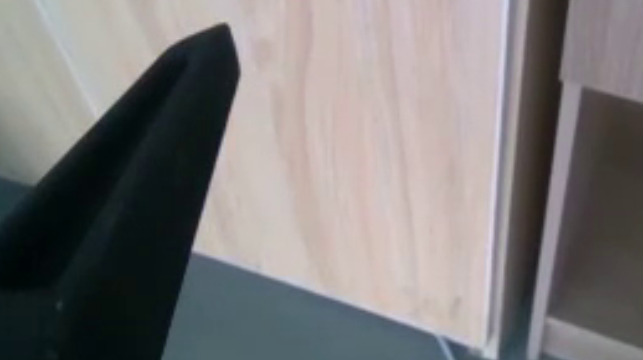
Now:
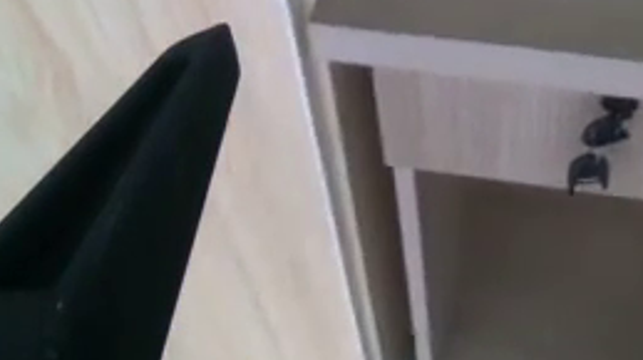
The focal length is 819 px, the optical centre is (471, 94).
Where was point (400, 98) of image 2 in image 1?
[591, 10]
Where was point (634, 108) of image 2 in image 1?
out of view
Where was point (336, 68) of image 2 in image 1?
out of view
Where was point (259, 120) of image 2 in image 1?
[459, 17]
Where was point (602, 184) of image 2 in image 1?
out of view
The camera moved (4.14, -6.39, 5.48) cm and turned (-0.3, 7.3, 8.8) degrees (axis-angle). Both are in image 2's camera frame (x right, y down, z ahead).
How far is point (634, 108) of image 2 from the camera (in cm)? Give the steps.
Match in image 1: out of view, so can't triangulate
Depth: about 44.1 cm
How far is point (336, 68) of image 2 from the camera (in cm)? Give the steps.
Match in image 1: out of view, so can't triangulate
Depth: about 47.0 cm
